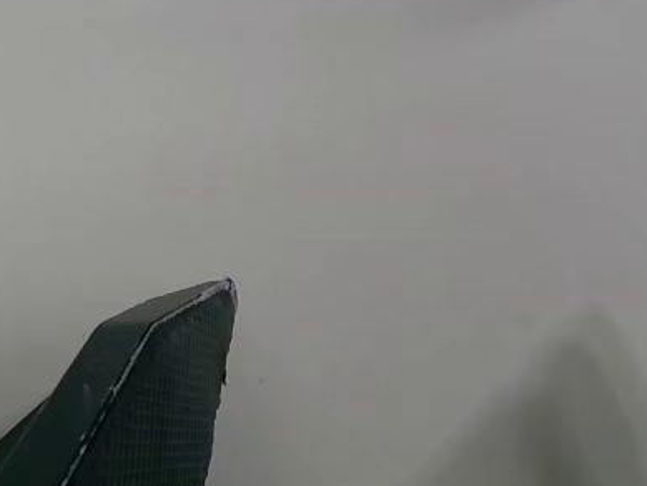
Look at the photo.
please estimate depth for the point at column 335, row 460 4 inches, roughly.
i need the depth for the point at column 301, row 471 4 inches or so.
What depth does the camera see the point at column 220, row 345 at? It's 4 inches away.
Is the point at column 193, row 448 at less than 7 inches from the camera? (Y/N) Y
